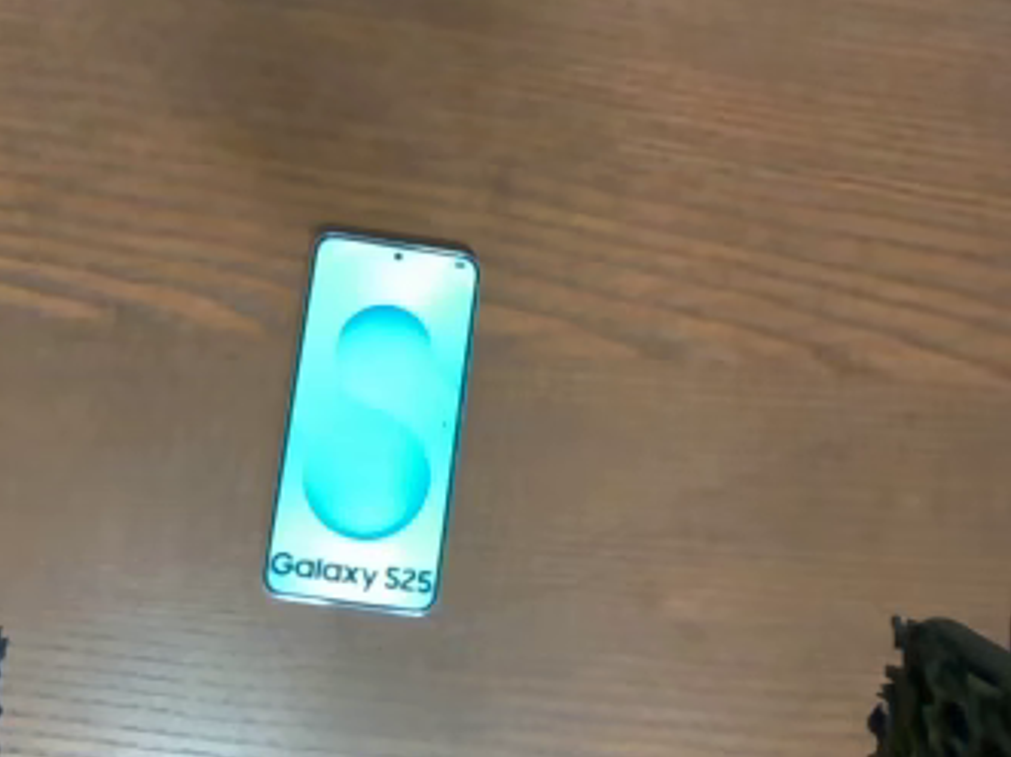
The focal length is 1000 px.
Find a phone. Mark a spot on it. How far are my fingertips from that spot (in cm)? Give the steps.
Where the fingertips would meet: pixel (429, 677), depth ≈ 9.5 cm
Phone: pixel (392, 291), depth ≈ 40.7 cm
Ahead = object depth - fingertip depth = 40.7 - 9.5 = 31.2 cm
Right of the fingertips ≈ -1.8 cm
Down from the fingertips ≈ -4.8 cm
Straight-line distance = √(ahead² + right² + down²) = √(31.2² + (-1.8)² + (-4.8)²) = 31.6 cm
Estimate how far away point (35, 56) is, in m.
0.407
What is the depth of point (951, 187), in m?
0.462
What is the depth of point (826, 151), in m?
0.454
